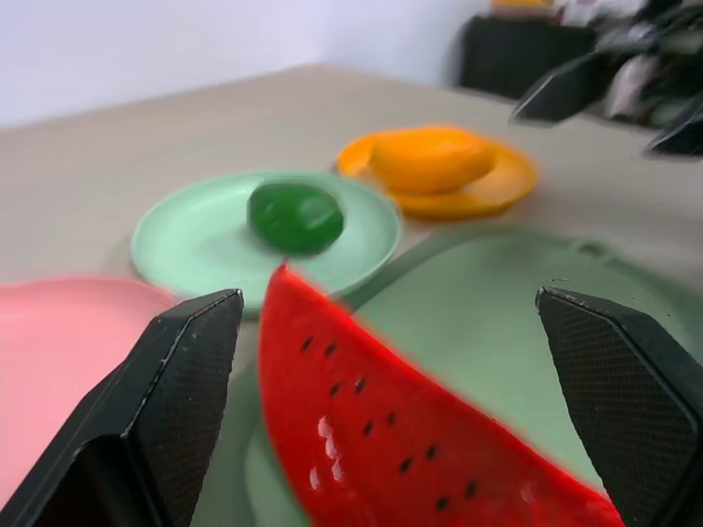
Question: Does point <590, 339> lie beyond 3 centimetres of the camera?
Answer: yes

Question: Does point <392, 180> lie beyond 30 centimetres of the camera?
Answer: yes

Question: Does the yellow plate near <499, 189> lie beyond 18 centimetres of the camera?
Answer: yes

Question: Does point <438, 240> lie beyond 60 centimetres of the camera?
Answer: no

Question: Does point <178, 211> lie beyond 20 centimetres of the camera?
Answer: yes

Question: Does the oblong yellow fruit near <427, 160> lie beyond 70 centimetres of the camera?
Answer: no

